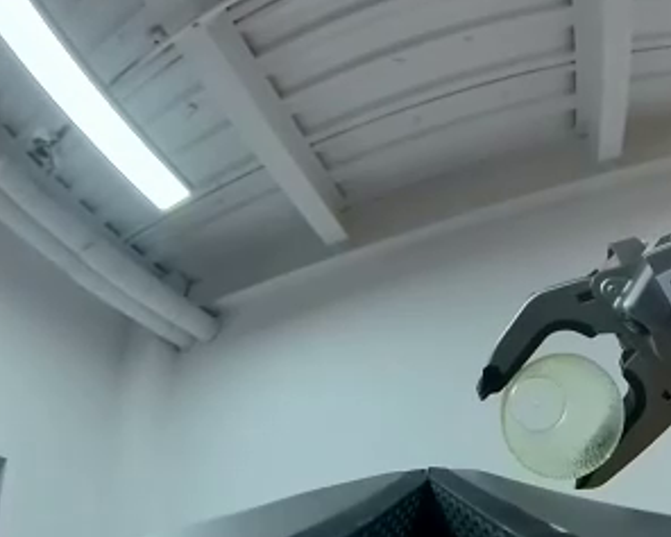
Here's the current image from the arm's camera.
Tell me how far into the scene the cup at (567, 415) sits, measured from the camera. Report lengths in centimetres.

The z-distance from the camera to the cup at (567, 415) is 17 centimetres.

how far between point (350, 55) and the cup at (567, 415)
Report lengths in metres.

Straight-line distance, point (350, 55) to the cup at (567, 415): 1.55 metres.

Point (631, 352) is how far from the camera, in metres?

Point (631, 352) sits 0.16 metres from the camera.

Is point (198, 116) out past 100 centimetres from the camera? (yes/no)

Yes.

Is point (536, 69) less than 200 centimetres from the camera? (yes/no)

Yes.

